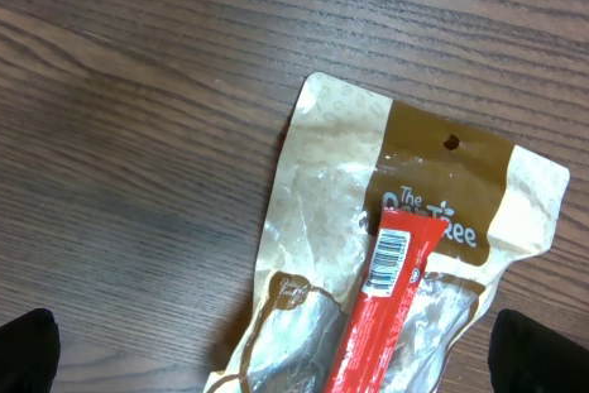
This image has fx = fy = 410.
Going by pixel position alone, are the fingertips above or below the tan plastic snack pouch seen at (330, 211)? below
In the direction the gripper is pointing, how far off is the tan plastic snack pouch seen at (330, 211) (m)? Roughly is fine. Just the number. 0.11
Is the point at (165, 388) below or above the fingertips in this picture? below
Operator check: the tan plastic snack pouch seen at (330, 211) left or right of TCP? right
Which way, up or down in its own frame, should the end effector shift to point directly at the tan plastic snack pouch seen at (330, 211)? down
